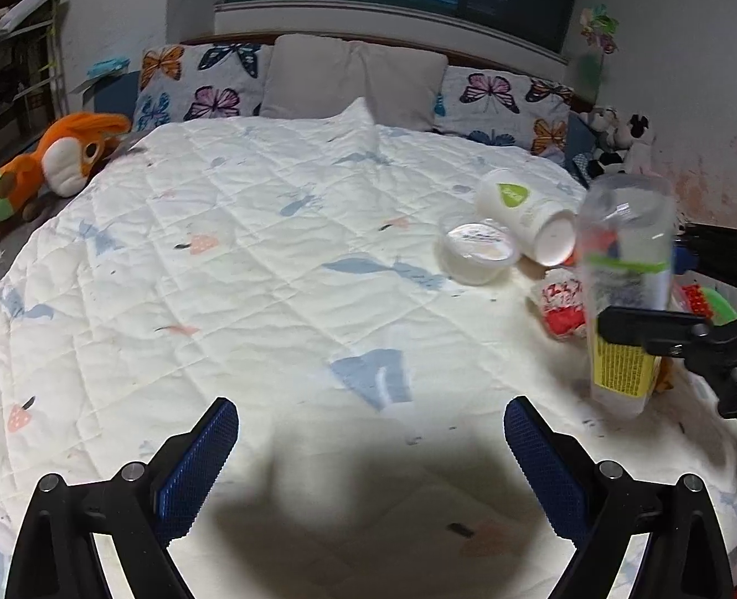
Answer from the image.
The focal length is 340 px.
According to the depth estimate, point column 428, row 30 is 55 in from the camera.
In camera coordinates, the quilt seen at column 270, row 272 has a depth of 10 in.
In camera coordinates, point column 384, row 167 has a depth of 15 in.
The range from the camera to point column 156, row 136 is 17 in.
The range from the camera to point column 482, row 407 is 7 in.
